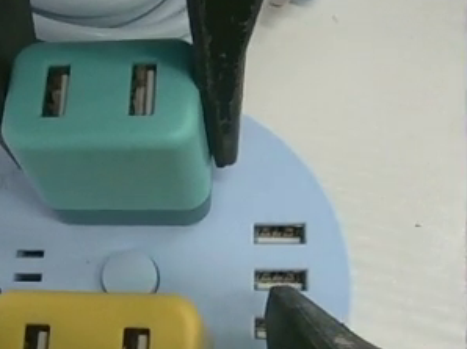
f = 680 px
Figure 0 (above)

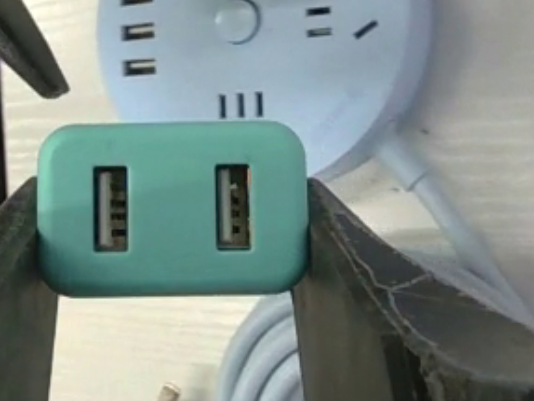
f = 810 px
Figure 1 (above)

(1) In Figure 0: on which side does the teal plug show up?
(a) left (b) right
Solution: a
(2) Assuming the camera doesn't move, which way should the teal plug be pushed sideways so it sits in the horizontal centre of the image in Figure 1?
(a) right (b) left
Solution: a
